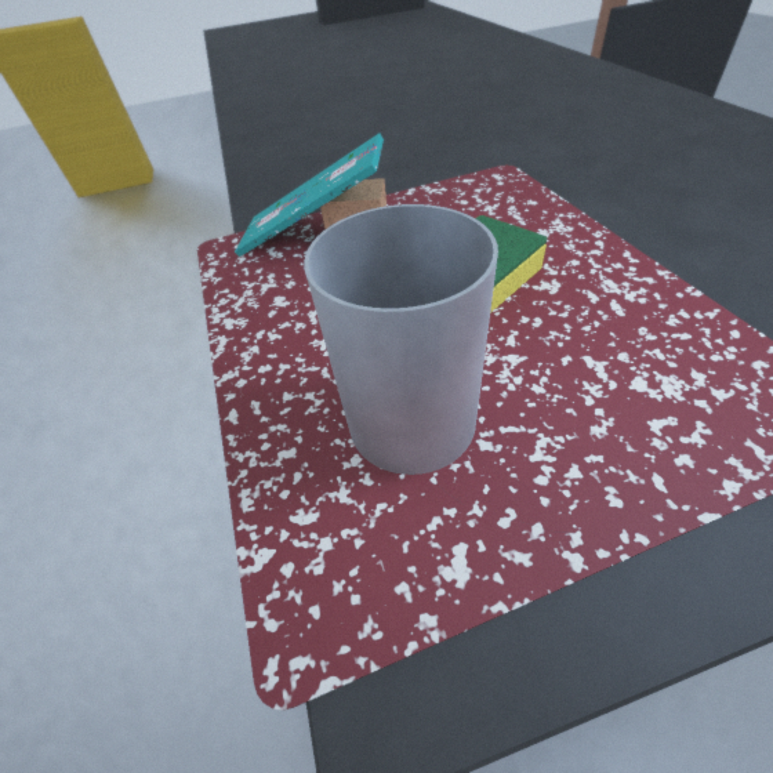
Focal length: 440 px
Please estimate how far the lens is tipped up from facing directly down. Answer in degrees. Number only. 42
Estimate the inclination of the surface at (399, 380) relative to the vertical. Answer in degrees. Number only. 1
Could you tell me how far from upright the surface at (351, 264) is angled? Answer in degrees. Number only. 1
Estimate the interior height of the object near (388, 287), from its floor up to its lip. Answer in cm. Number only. 13
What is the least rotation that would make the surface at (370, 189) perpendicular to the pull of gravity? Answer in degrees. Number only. 0
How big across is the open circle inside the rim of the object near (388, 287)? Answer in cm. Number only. 8
